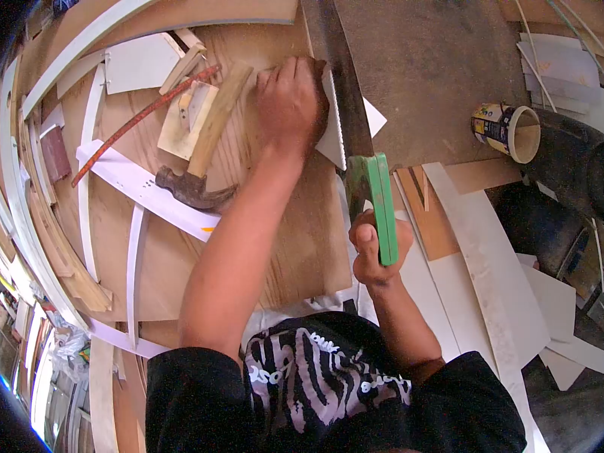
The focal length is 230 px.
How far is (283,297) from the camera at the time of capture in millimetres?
479

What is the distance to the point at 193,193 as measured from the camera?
319 millimetres

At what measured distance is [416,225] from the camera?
41.39 inches

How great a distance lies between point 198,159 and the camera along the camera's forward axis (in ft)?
0.98

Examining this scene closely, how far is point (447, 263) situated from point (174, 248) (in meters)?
1.09

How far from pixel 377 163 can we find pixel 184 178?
269mm

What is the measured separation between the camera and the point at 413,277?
0.99m

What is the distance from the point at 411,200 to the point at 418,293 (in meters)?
0.48

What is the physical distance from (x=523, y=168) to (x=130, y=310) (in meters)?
1.90

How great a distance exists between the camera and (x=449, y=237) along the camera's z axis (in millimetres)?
972

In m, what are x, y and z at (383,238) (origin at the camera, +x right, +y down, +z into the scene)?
(0.086, 0.013, 0.234)

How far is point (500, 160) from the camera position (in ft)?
3.21

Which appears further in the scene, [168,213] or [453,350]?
[453,350]

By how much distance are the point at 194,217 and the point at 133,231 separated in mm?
124

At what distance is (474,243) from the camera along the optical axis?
3.005 feet

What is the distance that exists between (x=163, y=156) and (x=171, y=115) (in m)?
0.07

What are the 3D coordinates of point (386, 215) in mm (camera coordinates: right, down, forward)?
(86, -11, 227)

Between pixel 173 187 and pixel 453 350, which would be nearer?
pixel 173 187

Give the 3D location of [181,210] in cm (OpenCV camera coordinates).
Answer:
(-17.9, -2.1, 30.8)

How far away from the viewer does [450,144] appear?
3.500 feet
